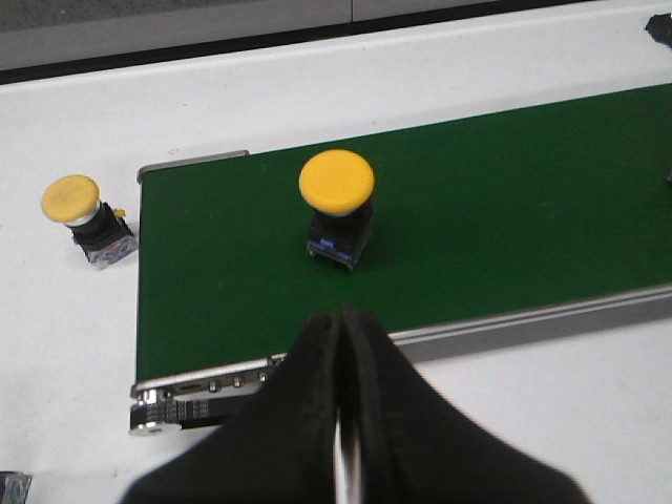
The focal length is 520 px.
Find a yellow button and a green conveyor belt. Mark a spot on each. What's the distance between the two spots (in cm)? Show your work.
Yellow button: pixel (337, 179), depth ~ 26.1 cm
Green conveyor belt: pixel (536, 207), depth ~ 33.5 cm
Offset in the image plane ~ 12.8 cm
Depth offset = 33.5 - 26.1 = 7.4 cm
Distance = sqrt(offset in the image plane**2 + depth offset**2) = sqrt(12.8**2 + 7.4**2) = 14.8 cm
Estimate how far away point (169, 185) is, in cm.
35.8
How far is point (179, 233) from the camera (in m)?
0.339
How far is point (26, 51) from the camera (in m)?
0.494
